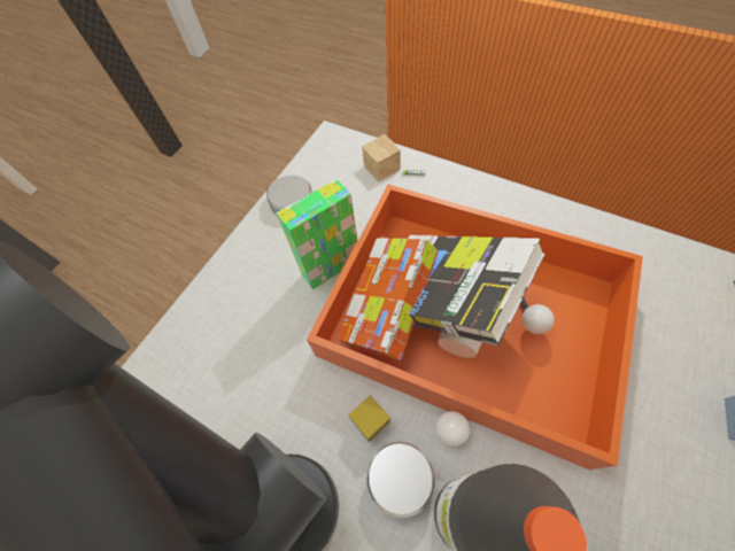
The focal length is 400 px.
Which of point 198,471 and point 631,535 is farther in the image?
point 631,535

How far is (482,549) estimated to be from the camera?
0.276m

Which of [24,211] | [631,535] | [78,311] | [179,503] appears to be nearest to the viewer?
[78,311]

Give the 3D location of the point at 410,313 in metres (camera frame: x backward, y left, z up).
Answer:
(-0.542, -0.059, -0.052)

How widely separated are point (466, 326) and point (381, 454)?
0.196 m

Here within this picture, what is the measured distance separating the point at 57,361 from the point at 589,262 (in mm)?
658

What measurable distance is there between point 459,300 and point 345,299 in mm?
192

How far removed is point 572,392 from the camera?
1.838 ft

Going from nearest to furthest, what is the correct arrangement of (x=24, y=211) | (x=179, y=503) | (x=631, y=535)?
(x=179, y=503)
(x=631, y=535)
(x=24, y=211)

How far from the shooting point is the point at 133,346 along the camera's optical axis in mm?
1298

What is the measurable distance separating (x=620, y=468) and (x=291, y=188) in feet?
2.166

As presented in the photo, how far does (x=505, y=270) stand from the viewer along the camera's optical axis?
50.6 cm

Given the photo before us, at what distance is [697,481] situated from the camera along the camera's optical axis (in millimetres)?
501

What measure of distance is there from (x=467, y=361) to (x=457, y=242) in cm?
17.7

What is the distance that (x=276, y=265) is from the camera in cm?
69.6

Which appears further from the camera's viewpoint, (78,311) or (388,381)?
(388,381)

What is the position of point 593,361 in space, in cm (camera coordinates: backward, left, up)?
(-58.0, -32.9, -12.5)

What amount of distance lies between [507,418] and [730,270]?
0.482 m

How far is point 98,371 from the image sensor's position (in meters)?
0.229

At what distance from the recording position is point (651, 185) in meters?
0.979

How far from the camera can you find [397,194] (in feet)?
2.205

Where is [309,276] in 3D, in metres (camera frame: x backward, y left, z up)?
(-0.629, 0.092, -0.001)

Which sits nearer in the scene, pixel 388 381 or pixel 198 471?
pixel 198 471
